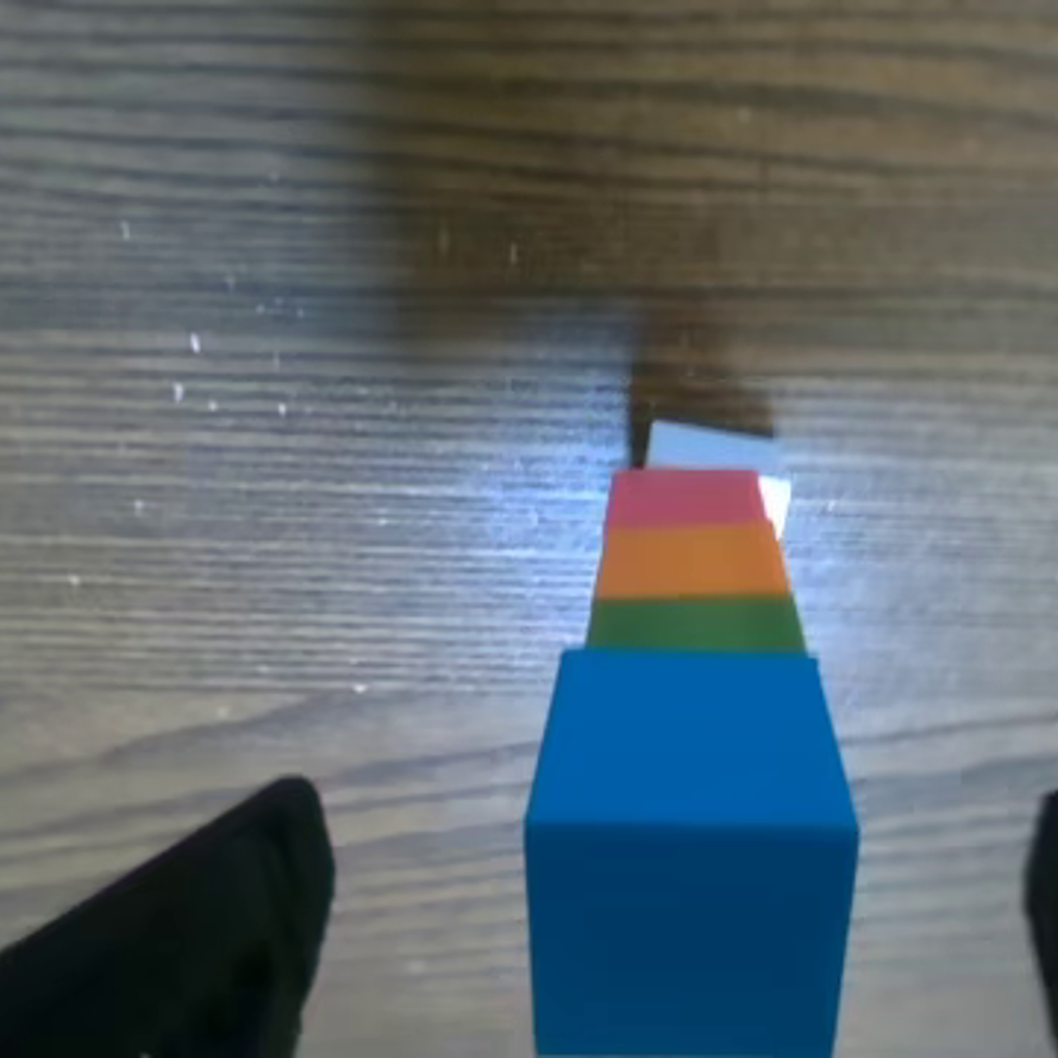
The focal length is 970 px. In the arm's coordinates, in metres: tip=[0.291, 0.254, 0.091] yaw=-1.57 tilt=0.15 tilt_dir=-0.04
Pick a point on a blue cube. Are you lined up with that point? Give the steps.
Blue cube: pixel (689, 836)
Spot straight below the gripper: (677, 834)
Offset right in the image ≈ 0.001 m
Offset up in the image ≈ 0.009 m
Image right, in the arm's axes = (cos(yaw), sin(yaw)) = (cos(-1.57), sin(-1.57)) = (0.001, -1.000)
Image up, in the arm's axes = (-sin(yaw), cos(yaw)) = (1.000, 0.001)
Move = offset right × image right + offset up × image up = 0.001 × (0.001, -1.000) + 0.009 × (1.000, 0.001) = (0.009, -0.001) m
Goal = tip + move = (0.291, 0.254) + (0.009, -0.001) = (0.300, 0.253) m
Length of the move = √(0.009² + (-0.001)²) = 0.009 m
Lined up (within 0.02 m)? 0.009 < 0.02, so yes
